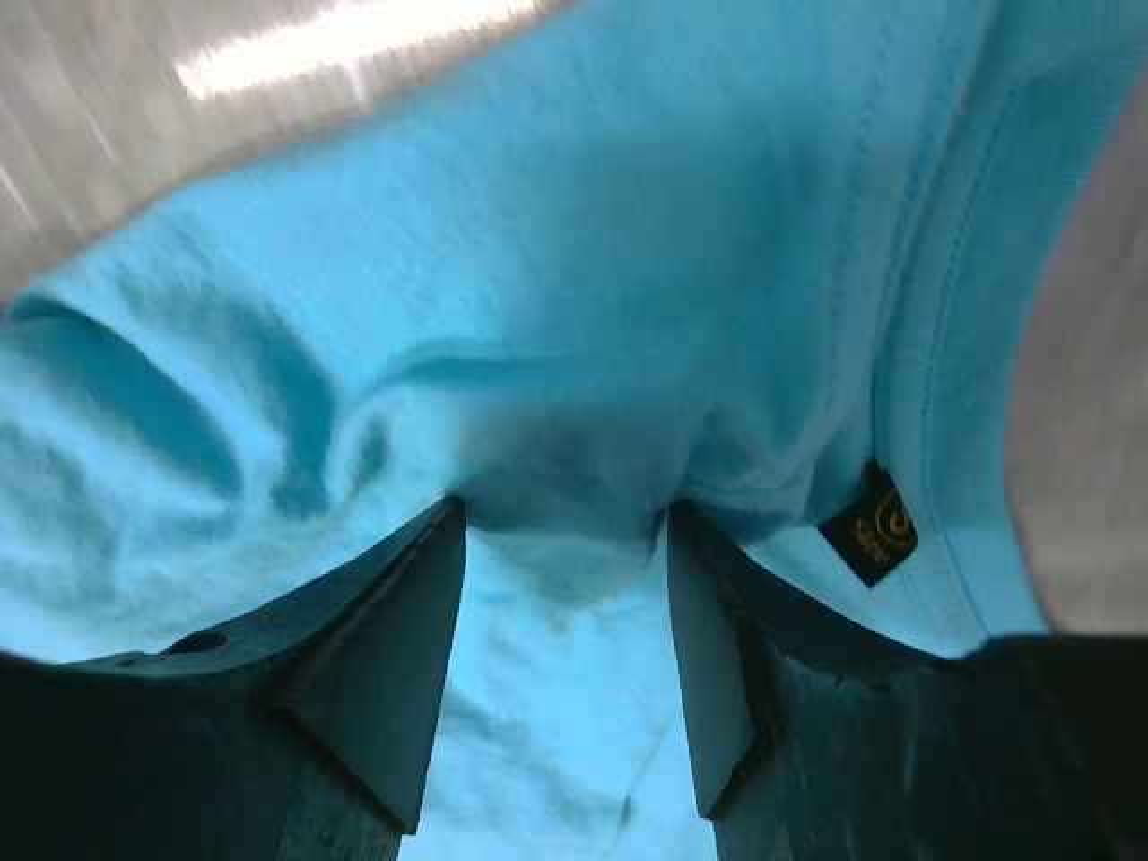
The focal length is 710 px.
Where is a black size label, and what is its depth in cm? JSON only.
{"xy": [870, 533], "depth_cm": 13.5}
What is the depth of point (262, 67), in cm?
11.2
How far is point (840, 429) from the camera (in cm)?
12.6
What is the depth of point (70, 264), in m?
0.132
